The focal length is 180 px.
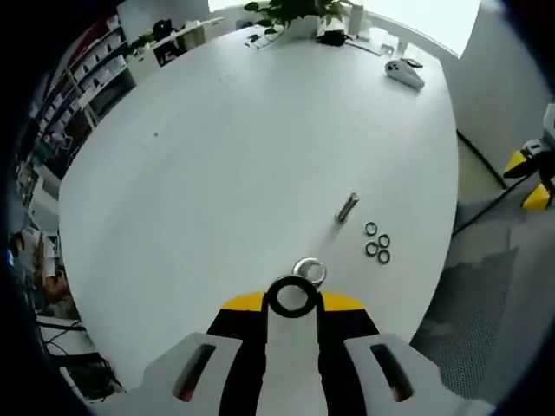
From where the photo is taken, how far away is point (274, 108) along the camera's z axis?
30.8cm

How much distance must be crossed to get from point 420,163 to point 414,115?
16.3cm

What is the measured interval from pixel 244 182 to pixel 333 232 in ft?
0.45

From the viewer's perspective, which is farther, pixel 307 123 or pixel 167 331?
pixel 307 123

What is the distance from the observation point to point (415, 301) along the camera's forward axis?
18.2 centimetres

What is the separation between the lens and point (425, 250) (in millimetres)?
206

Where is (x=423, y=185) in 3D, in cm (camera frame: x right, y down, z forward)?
(22.5, -4.4, 24.5)

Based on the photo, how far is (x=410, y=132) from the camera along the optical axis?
29.1cm

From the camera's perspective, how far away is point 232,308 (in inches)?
3.27

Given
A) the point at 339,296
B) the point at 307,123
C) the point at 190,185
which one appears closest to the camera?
the point at 339,296

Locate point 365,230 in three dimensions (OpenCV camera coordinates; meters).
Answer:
(0.098, 0.025, 0.220)

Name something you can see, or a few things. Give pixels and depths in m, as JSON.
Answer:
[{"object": "washer", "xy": [291, 297], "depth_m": 0.194}]

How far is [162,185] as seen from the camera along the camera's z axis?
0.25 meters

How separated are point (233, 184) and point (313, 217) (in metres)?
0.12

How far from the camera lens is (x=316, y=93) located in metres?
0.33

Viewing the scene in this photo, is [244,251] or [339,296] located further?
[244,251]

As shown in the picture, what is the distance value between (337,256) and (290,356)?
13.7 centimetres

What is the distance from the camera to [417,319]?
0.564 ft
